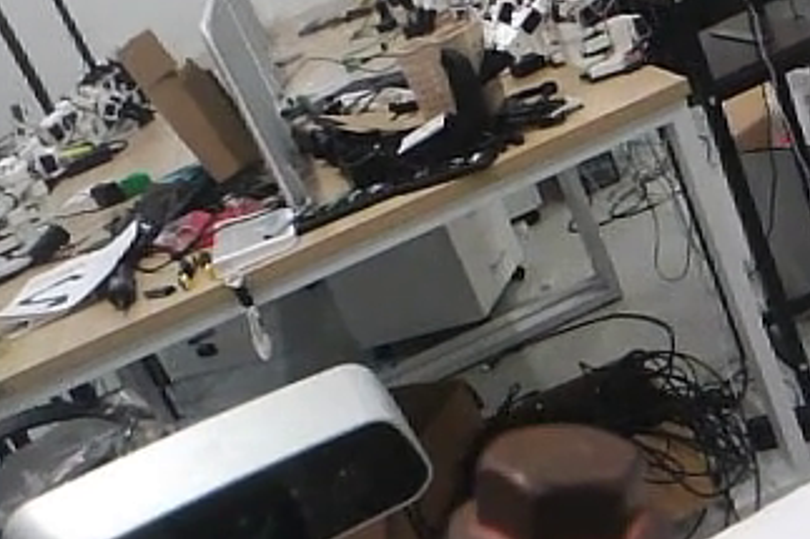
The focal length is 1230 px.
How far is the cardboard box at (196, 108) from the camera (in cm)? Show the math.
Actual size ≈ 27.5 cm
Edges: (141, 35), (242, 170)
Size in the image = √((242 - 141)² + (170 - 35)²) = 169 px
Depth = focal length · actual size / size in the image = 1230 · 27.5 / 169 = 200.1 cm
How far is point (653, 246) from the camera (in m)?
3.262
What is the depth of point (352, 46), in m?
3.454
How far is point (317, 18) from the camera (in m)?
4.175
